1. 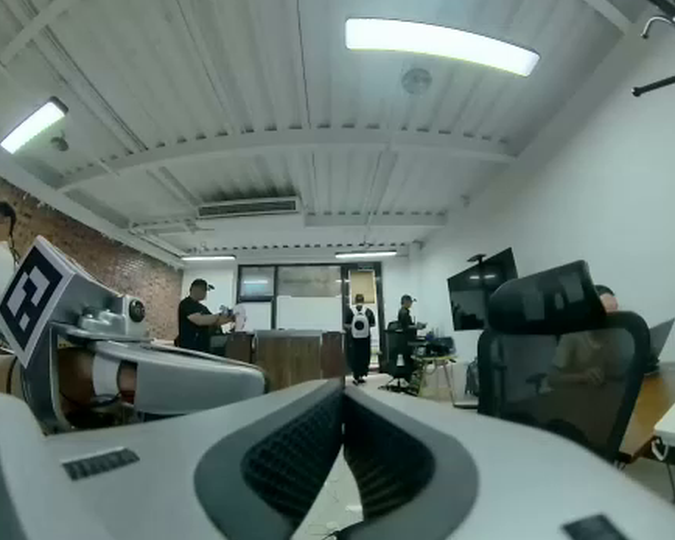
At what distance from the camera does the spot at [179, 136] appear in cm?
184 cm.
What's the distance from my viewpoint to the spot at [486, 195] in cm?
250 cm.
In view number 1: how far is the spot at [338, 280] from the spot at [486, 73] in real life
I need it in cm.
373 cm.
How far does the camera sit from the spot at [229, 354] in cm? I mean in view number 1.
216 cm.
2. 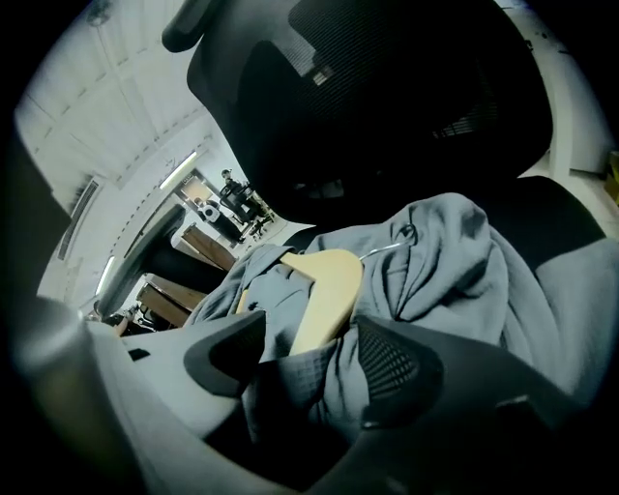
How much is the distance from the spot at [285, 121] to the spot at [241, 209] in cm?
258 cm.
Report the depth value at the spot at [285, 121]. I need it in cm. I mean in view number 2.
17 cm.
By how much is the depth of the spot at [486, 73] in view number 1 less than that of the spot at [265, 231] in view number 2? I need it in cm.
134 cm.
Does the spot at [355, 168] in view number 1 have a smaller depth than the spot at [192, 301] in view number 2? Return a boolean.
False
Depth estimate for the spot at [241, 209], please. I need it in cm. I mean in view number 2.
238 cm.
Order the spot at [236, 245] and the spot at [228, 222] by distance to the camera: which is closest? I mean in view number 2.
The spot at [228, 222].
